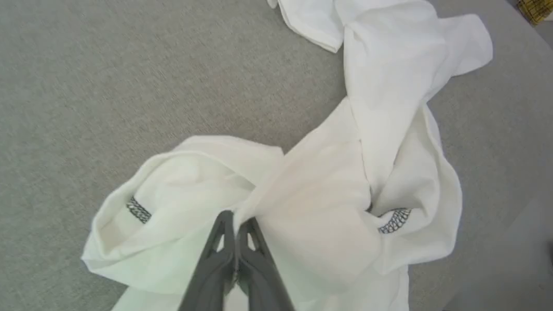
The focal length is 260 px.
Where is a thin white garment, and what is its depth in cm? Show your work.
Pixel: (386, 227)
Edges: (142, 166), (456, 228)
Span in pixels = √((456 − 142)² + (228 − 166)²) = 320 px
Real span ≈ 18.4 cm
Distance = focal length × real span ÷ span in pixels = 260 × 18.4 ÷ 320 = 14.9 cm
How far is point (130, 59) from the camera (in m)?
0.19
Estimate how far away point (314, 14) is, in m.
0.22
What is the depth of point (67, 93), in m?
0.17
